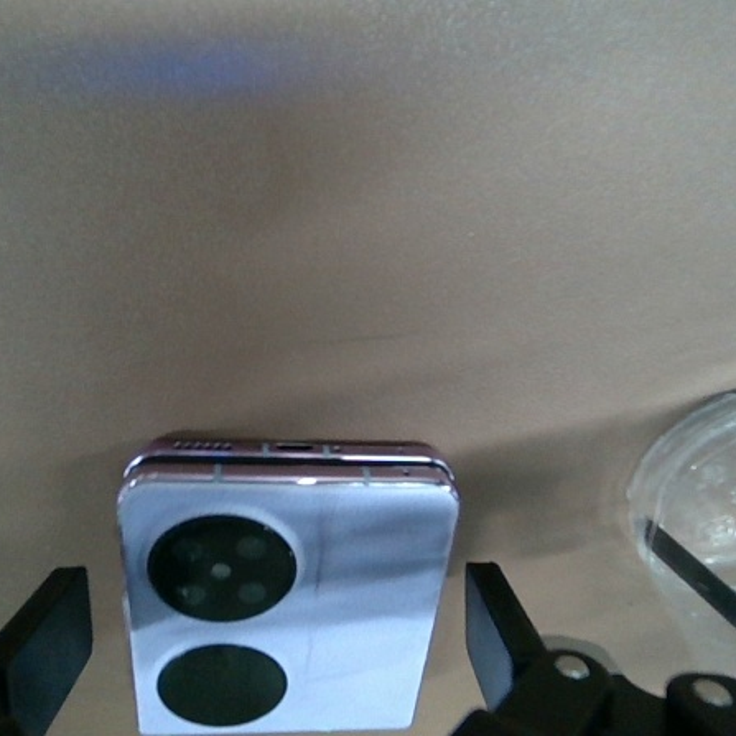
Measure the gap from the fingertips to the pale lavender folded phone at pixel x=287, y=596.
0.011 metres.

